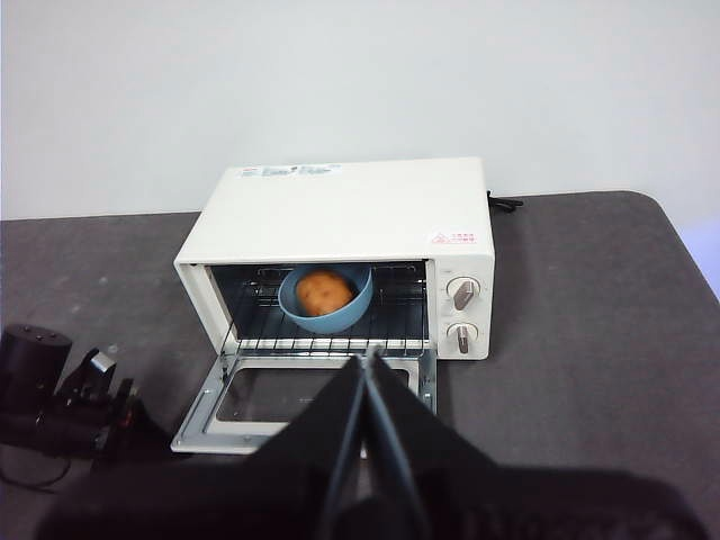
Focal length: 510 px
Input: i need the depth for the spot at x=542, y=116
Measure in inches.
Output: 33.3 inches
Input: distance camera the bowl @ x=327, y=327
Measure in inches.
Output: 24.6 inches
Input: The orange-brown potato @ x=325, y=290 nearer to the lens than the spot at x=10, y=136? Yes or no?
Output: yes
